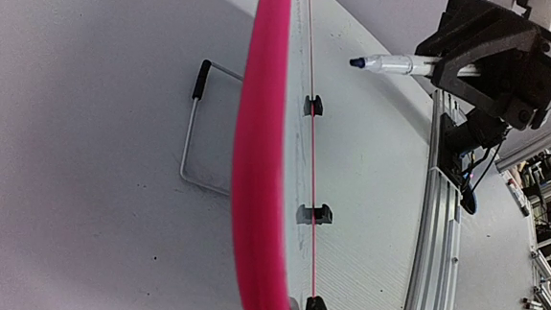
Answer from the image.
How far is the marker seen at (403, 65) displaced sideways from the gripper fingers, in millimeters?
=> right 48
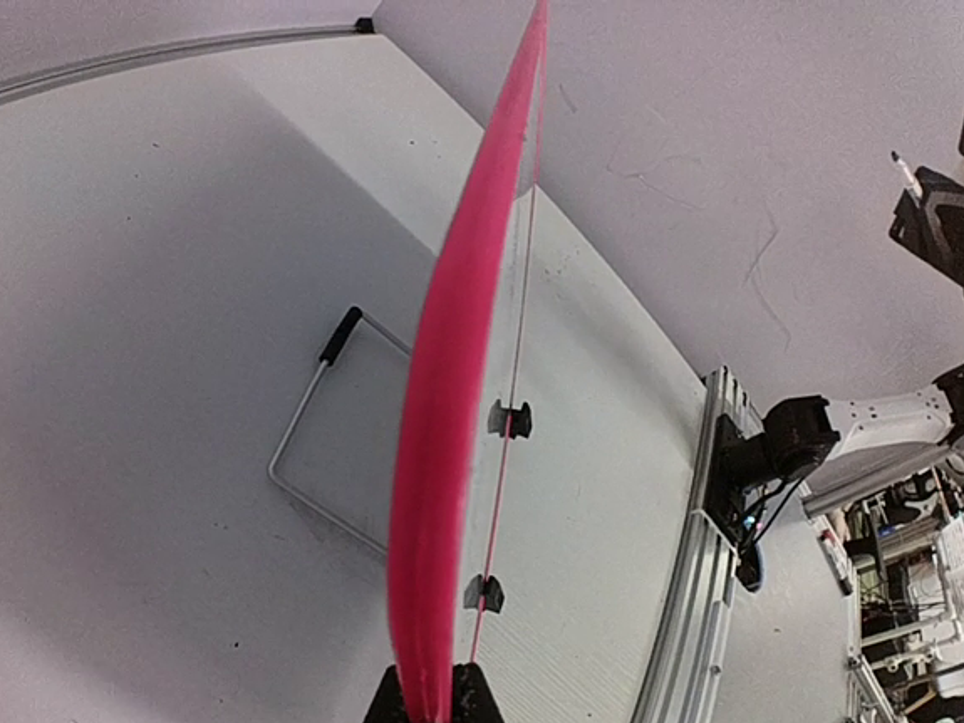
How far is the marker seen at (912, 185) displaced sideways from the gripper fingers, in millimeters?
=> right 300
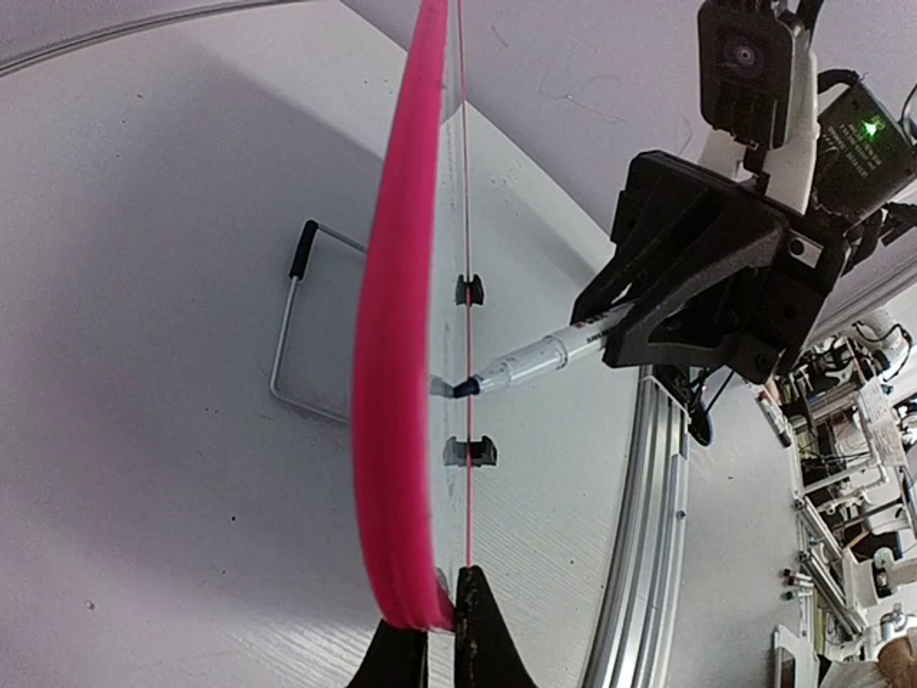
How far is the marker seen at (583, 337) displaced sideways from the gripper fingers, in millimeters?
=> right 38
